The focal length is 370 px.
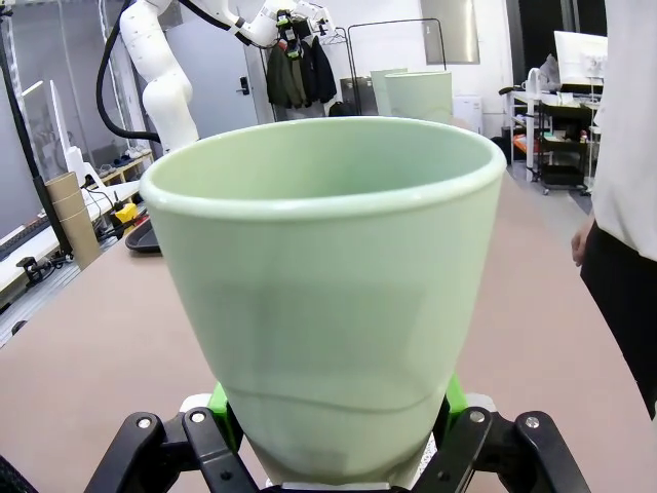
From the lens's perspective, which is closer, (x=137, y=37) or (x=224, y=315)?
(x=224, y=315)

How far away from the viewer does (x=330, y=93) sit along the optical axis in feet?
12.712

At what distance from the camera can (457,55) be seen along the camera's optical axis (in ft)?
11.756

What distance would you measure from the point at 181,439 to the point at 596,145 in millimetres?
3286

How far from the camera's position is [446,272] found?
0.201ft

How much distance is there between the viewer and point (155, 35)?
79.3 centimetres

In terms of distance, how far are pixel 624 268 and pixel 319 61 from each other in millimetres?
3867

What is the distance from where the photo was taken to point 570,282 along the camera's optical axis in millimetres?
267

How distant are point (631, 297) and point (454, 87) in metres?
3.994

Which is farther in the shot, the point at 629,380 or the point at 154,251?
the point at 154,251

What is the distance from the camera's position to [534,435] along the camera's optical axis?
8.2 centimetres

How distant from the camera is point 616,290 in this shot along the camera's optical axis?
45.9cm

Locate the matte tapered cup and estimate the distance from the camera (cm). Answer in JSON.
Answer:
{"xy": [329, 297], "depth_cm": 5.8}

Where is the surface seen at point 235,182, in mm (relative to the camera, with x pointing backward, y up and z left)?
(-107, 22, 28)

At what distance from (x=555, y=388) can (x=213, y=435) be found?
0.197 meters

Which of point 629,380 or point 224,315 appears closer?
point 224,315

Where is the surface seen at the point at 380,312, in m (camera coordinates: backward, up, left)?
(-0.060, -0.009, -0.008)

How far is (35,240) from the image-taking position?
93.8 centimetres
